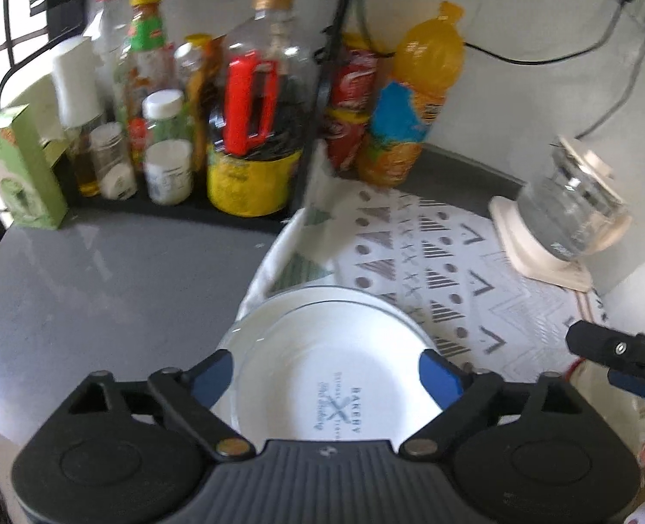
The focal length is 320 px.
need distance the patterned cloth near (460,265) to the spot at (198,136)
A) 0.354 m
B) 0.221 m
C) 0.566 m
A)

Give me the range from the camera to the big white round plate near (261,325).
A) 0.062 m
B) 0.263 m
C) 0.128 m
B)

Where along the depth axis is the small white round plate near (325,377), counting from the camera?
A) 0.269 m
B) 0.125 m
A)

